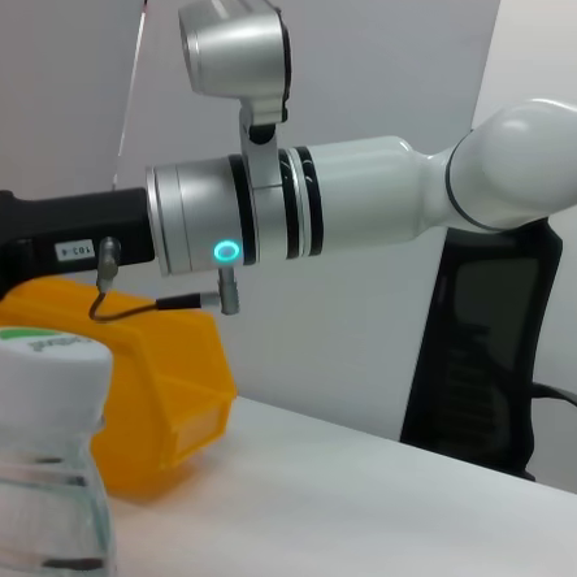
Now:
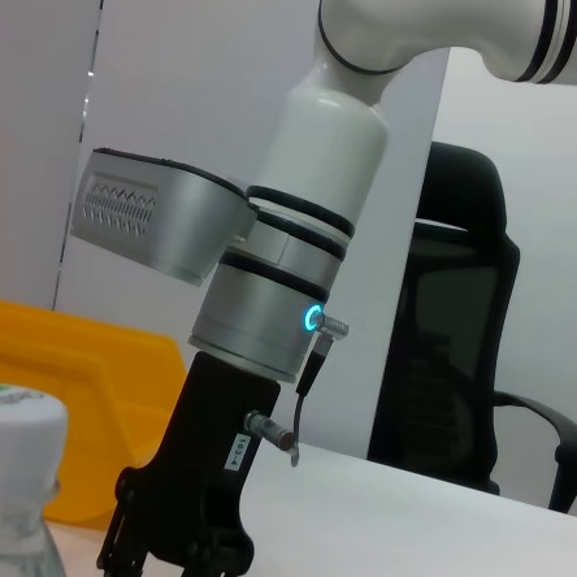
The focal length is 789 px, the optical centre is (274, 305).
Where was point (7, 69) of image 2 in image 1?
[56, 53]
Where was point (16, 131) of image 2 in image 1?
[64, 114]
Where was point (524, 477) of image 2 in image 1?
[561, 471]
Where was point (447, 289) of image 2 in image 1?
[487, 279]
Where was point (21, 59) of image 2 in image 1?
[70, 43]
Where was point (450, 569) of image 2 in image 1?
[477, 547]
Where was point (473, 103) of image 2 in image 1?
[519, 92]
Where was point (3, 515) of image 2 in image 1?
[55, 443]
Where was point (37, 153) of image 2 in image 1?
[83, 136]
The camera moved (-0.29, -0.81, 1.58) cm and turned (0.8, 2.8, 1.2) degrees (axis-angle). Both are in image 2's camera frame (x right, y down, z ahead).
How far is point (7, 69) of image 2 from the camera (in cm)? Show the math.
In image 1: (56, 53)
Lens distortion: small
With the camera's turn undone = (56, 53) rotated by (-0.8, -2.8, -1.2) degrees = (10, 66)
Parallax in x = 10 − 7 = 3 px, too small to triangulate
Depth ≈ 74.2 cm
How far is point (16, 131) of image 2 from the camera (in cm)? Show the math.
In image 1: (64, 114)
Lens distortion: small
With the camera's turn undone = (64, 114) rotated by (-0.8, -2.8, -1.2) degrees = (19, 128)
Parallax in x = 19 − 16 = 3 px, too small to triangulate
Depth ≈ 77.8 cm
